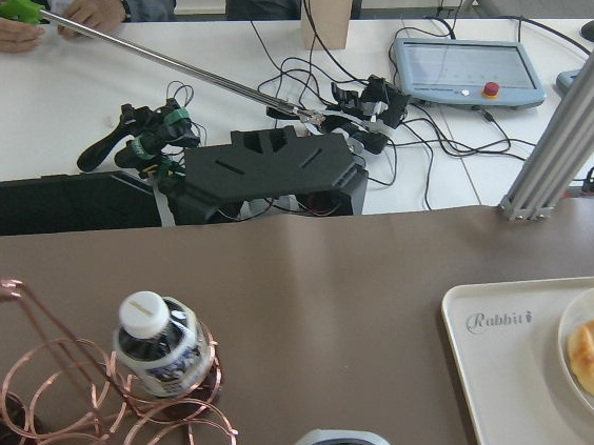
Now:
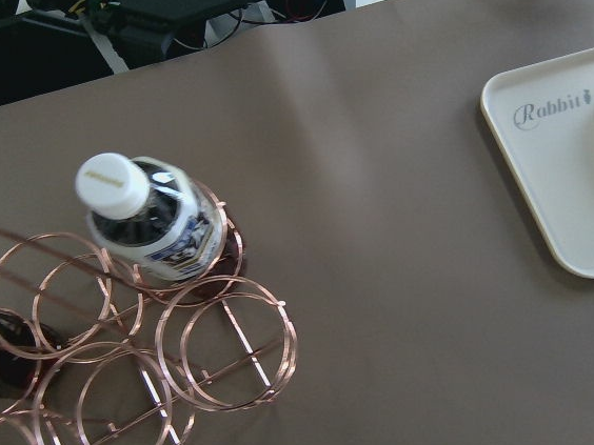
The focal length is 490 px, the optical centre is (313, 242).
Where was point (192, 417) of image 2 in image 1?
out of view
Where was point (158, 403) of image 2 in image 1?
out of view
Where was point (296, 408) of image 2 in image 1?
out of view
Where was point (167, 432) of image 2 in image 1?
out of view
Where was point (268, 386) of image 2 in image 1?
out of view
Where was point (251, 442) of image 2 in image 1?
out of view
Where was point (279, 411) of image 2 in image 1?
out of view
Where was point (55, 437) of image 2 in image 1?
out of view
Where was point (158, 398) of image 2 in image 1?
out of view
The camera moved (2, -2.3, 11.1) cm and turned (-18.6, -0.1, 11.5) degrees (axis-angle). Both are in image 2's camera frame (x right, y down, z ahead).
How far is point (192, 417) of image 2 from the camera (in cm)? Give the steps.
Match in image 1: out of view, so can't triangulate
Depth ≈ 40.6 cm
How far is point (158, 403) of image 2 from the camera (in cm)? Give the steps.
Match in image 1: out of view, so can't triangulate
Depth ≈ 41.1 cm
